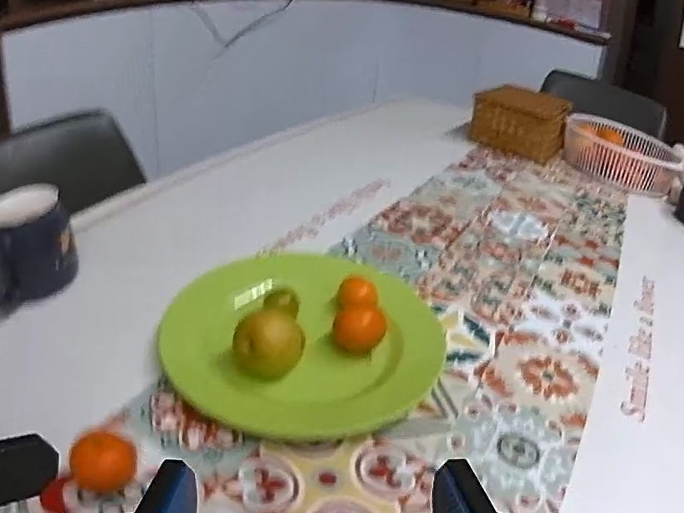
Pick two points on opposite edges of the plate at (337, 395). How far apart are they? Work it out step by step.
True size ≈ 21.5 cm
Edge pixels: (158, 347), (445, 347)
Apparent size = 445 - 158 = 287 px
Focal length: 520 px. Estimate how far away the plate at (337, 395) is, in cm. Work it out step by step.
Distance from the camera = focal length × true size / apparent size = 520 × 21.5 / 287 = 39.0 cm
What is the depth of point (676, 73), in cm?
160.4
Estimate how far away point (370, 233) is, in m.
0.568
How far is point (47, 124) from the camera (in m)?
0.588
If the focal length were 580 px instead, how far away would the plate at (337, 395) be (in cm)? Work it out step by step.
Distance from the camera = focal length × true size / apparent size = 580 × 21.5 / 287 = 43.4 cm
